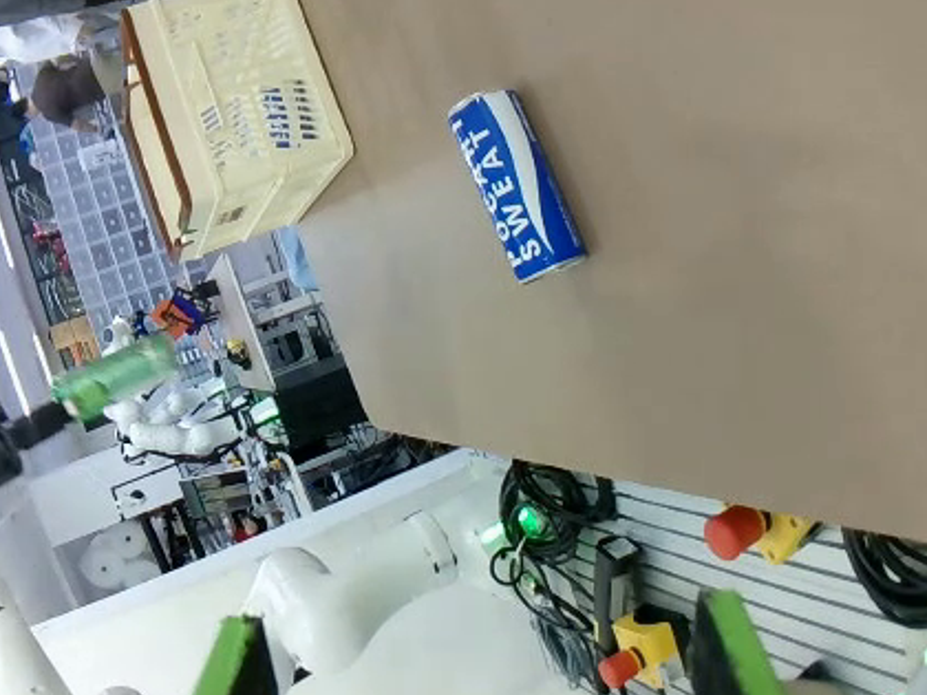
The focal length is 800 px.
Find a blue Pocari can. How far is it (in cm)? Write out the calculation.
Location: (506, 159)
Edges: (478, 95), (553, 269)
Span in pixels = √((553 - 478)² + (269 - 95)²) = 189 px
True span ≈ 12.7 cm
Depth = focal length · true span / span in pixels = 800 · 12.7 / 189 = 53.8 cm
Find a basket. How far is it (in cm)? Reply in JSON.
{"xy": [241, 142], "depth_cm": 79.8}
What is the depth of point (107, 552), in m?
4.128
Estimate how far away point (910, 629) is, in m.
0.494
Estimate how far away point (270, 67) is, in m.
0.809
